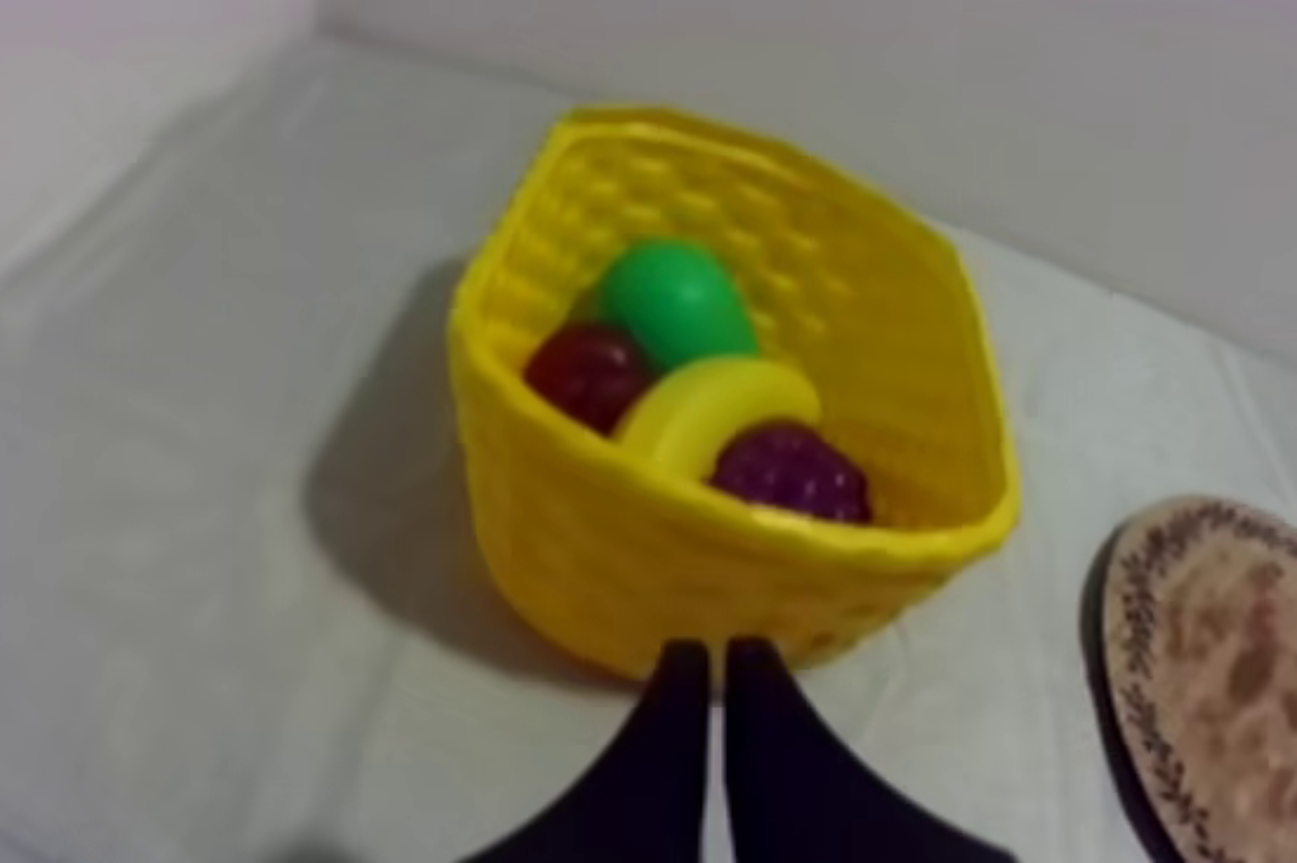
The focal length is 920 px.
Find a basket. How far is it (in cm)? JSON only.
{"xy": [614, 545], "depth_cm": 26.4}
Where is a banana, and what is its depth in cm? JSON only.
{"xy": [713, 409], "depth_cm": 34.4}
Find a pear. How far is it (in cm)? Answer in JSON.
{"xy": [673, 298], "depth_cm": 38.2}
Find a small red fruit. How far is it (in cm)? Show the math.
Position in the image: (590, 366)
Opposite edges: (550, 337), (629, 404)
Size in pixels = √((629 − 550)² + (404 − 337)²) = 104 px
Physical size ≈ 4.3 cm
Depth = focal length × physical size ÷ size in pixels = 920 × 4.3 ÷ 104 = 38.0 cm
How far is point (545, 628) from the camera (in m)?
0.31
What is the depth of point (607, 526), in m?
0.26
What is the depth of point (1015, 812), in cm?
32.6
